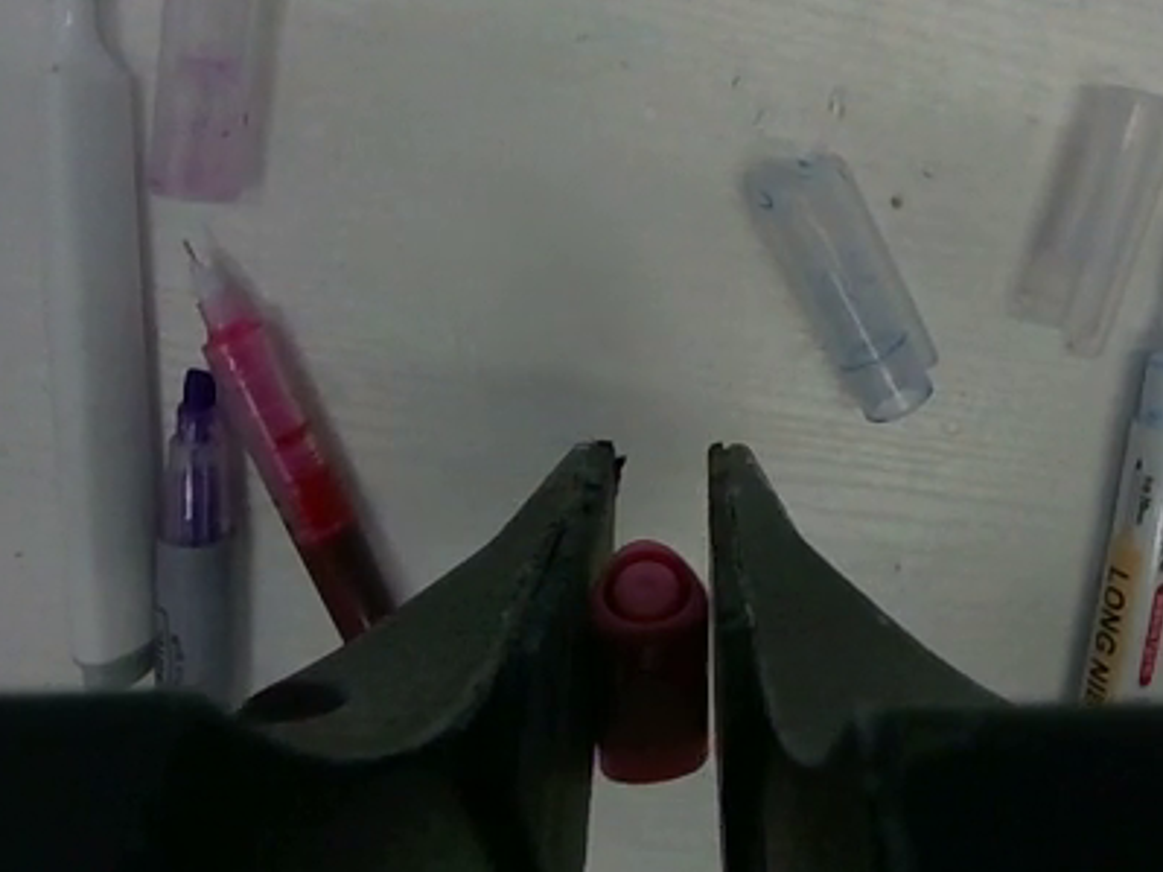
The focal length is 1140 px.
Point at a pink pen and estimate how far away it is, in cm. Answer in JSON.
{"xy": [284, 441], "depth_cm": 16.8}
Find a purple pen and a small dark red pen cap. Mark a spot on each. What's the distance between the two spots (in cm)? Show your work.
Purple pen: at (199, 500), depth: about 16.8 cm
Small dark red pen cap: at (654, 660), depth: about 11.3 cm
Offset in the image plane: about 7.2 cm
Depth offset = 16.8 - 11.3 = 5.5 cm
Distance = sqrt(offset in the image plane^2 + depth offset^2) = sqrt(7.2^2 + 5.5^2) = 9.1 cm
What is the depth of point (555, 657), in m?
0.083
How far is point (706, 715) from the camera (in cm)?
11.9
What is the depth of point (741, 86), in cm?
17.4
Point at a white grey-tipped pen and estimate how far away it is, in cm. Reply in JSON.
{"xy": [88, 325], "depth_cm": 16.0}
